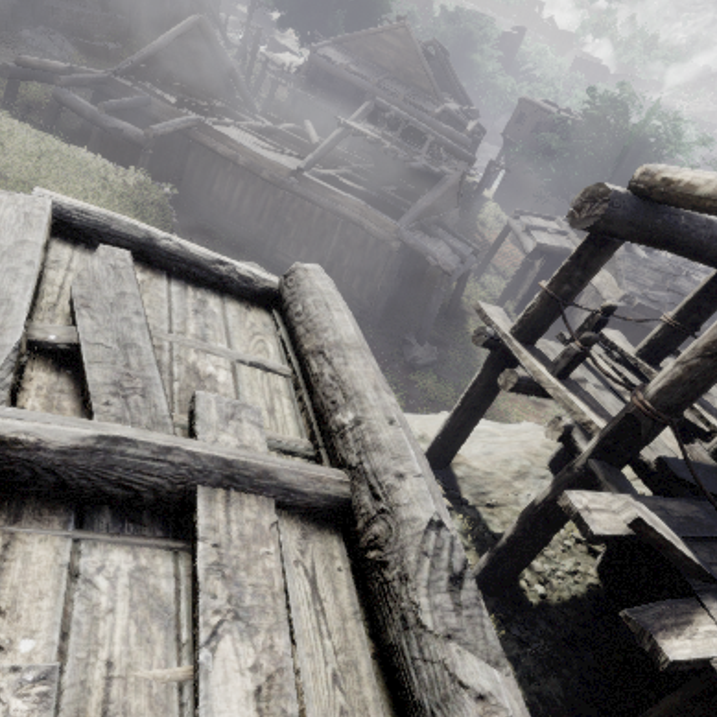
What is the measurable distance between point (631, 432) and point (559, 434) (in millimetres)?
794

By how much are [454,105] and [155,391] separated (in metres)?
42.2

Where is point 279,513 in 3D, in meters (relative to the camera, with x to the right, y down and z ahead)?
(-0.40, 0.77, 2.96)

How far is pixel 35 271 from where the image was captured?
10.8 feet

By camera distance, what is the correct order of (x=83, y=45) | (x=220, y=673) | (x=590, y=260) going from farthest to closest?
1. (x=83, y=45)
2. (x=590, y=260)
3. (x=220, y=673)

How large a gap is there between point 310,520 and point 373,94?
37827 millimetres

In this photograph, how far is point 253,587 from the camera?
2.54 metres

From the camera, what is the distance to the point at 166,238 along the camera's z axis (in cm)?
447

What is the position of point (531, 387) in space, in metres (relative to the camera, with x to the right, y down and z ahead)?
(2.18, 0.37, 7.37)

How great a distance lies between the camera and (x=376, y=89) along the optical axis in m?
36.5

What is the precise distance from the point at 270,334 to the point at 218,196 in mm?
20408

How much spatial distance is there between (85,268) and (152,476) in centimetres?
151

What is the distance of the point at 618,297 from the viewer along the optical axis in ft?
74.8

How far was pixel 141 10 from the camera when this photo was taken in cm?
3850

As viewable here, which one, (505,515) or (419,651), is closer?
(419,651)

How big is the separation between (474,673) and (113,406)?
2071 mm

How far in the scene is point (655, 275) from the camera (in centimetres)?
2353

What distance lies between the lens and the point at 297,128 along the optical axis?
100 ft

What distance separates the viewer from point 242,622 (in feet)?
7.87

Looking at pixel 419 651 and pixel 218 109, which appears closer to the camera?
pixel 419 651

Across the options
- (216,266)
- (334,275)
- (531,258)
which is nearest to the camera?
(216,266)

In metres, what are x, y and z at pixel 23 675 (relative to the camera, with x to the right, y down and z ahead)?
(-1.09, 1.03, 1.93)

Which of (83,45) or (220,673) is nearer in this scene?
(220,673)
